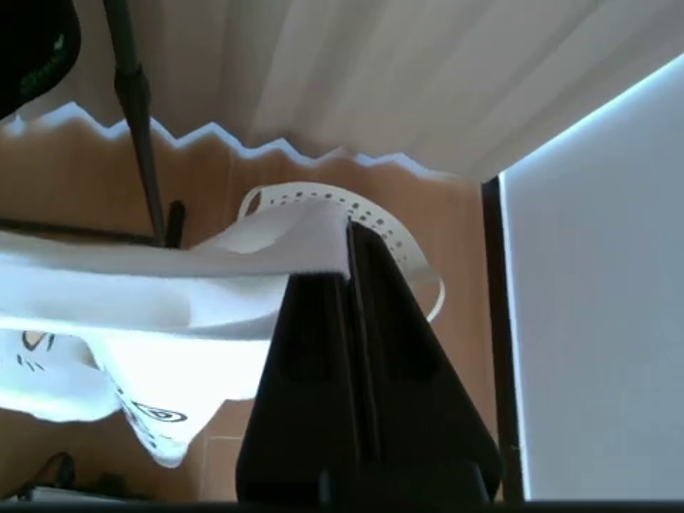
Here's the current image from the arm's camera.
Which is nearest the camera out of the point at (617, 386) and the point at (439, 163)?
point at (617, 386)
Which is nearest the camera out of the point at (639, 433) and the point at (502, 428)?
point at (639, 433)
Which is nearest the camera out of the point at (673, 275) and the point at (592, 318)?
point at (673, 275)
please estimate depth for the point at (272, 67)
I need it in inches. Roughly is fine.
41
